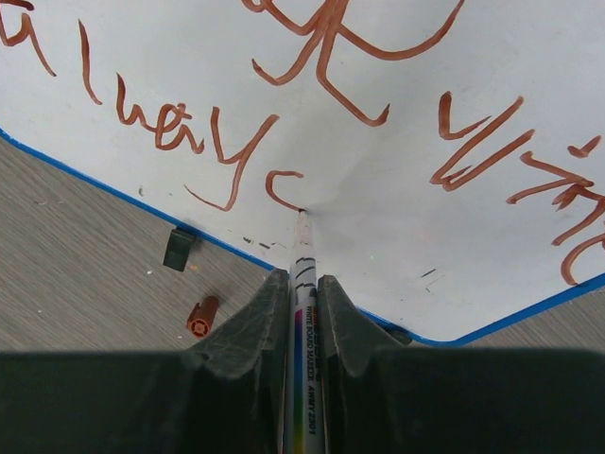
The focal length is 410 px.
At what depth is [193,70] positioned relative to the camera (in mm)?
151

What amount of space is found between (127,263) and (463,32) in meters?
0.238

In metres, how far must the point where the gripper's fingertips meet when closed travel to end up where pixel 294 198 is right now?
0.050

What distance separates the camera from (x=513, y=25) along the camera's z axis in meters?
0.104

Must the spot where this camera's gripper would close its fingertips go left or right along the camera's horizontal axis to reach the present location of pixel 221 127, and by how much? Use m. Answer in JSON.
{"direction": "left", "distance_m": 0.033}

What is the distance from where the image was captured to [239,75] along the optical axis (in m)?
0.145

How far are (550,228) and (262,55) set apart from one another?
0.121m

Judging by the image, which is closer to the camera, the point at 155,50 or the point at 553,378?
the point at 553,378

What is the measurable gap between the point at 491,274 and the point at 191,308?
19.0 cm

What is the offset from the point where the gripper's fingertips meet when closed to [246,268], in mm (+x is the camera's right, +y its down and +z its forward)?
(-38, 8, 125)

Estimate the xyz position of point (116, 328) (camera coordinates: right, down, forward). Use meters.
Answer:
(-0.126, 0.069, 0.277)

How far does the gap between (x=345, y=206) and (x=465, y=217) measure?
0.050 metres

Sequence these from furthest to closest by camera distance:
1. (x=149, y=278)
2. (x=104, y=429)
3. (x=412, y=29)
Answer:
(x=149, y=278) > (x=412, y=29) > (x=104, y=429)

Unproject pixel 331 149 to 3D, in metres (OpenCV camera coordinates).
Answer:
(0.011, -0.029, 0.157)

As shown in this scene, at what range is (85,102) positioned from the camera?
184mm

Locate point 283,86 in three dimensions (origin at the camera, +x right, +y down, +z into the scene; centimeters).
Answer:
(-0.7, -4.9, 14.3)

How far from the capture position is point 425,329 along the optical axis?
241 millimetres

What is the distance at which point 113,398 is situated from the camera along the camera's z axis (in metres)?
0.032

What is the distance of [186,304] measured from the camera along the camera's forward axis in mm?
277

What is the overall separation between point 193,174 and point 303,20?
0.328ft

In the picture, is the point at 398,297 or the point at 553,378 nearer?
the point at 553,378

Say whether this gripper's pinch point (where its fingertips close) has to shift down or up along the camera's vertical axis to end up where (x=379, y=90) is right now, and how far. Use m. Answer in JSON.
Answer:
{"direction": "up", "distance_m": 0.064}

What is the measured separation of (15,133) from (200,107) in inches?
5.12

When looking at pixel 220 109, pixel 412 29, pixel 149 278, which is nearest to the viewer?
pixel 412 29

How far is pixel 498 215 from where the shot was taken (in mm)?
154

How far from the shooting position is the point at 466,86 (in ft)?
0.395
